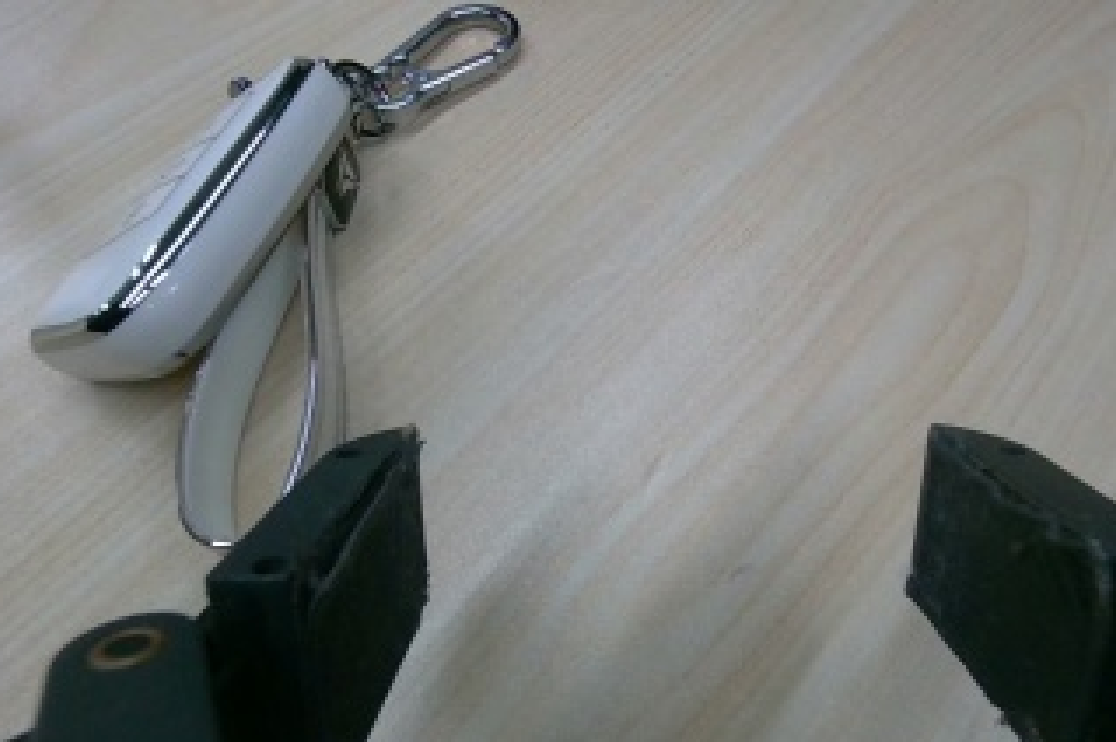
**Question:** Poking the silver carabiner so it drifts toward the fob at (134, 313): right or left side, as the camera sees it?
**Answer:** Right

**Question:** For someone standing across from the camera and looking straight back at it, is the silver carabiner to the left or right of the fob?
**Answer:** Left

